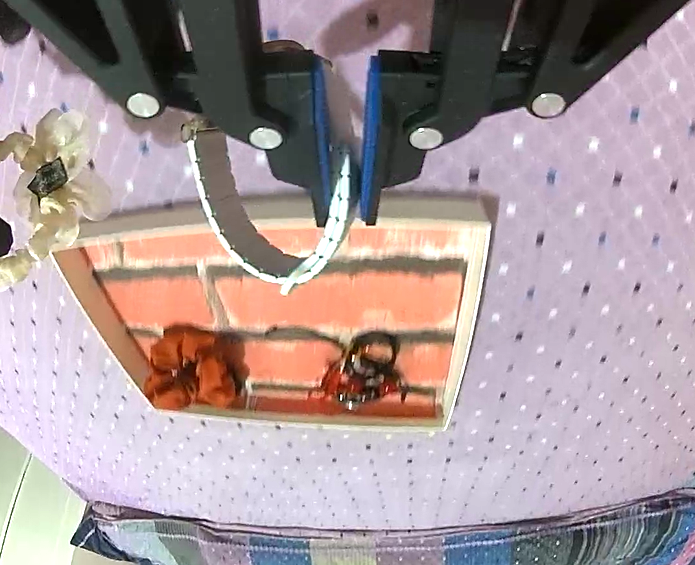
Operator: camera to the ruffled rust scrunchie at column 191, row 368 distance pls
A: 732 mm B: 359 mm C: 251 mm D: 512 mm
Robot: B: 359 mm
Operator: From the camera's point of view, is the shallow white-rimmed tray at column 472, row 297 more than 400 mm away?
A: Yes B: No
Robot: B: No
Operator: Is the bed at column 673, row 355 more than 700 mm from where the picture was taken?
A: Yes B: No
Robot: B: No
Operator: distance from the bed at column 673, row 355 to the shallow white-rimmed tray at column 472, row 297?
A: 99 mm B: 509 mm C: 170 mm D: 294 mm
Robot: D: 294 mm
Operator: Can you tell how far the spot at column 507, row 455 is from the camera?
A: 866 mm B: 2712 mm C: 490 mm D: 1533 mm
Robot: C: 490 mm
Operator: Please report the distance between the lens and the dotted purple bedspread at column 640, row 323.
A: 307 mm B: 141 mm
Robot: A: 307 mm
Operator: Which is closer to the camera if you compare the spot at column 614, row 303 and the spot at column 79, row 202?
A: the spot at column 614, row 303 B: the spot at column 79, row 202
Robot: B: the spot at column 79, row 202
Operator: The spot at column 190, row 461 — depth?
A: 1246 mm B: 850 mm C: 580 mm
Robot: C: 580 mm
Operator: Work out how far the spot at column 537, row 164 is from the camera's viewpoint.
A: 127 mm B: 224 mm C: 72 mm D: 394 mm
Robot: B: 224 mm
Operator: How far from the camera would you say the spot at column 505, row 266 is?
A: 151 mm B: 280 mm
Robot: B: 280 mm
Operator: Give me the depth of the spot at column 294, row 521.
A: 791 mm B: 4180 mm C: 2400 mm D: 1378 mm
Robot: A: 791 mm
